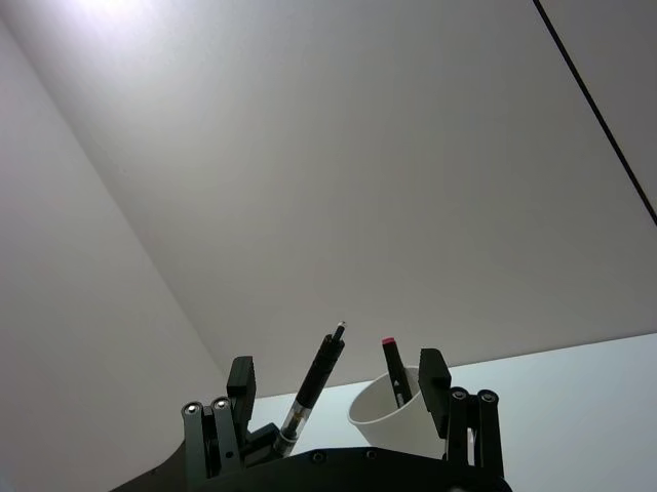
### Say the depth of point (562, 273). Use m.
around 0.47 m

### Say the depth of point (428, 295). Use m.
around 0.59 m

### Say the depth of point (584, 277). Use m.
around 0.46 m

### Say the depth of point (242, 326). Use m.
around 0.89 m

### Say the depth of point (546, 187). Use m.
around 0.44 m

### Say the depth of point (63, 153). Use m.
around 0.87 m

